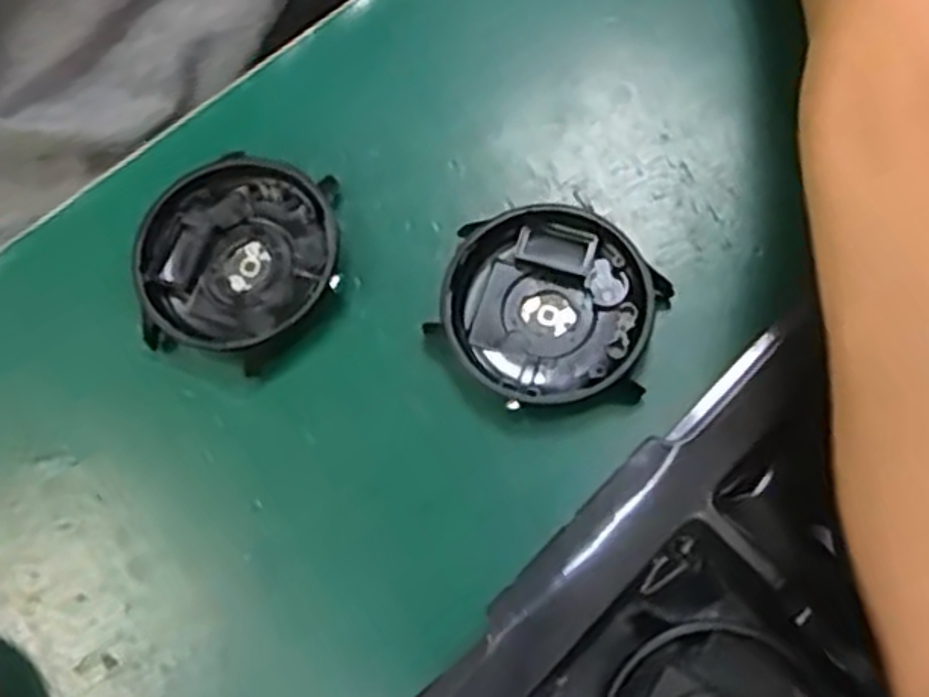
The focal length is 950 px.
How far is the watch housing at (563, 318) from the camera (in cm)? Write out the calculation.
Edges: (439, 299), (670, 299)
Actual span ≈ 5.1 cm
Apparent span = 670 - 439 = 231 px
Distance from the camera = focal length * actual span / apparent span = 950 * 5.1 / 231 = 21.0 cm
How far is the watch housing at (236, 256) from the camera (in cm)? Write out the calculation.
Edges: (133, 256), (339, 256)
Actual span ≈ 4.7 cm
Apparent span = 339 - 133 = 206 px
Distance from the camera = focal length * actual span / apparent span = 950 * 4.7 / 206 = 21.7 cm
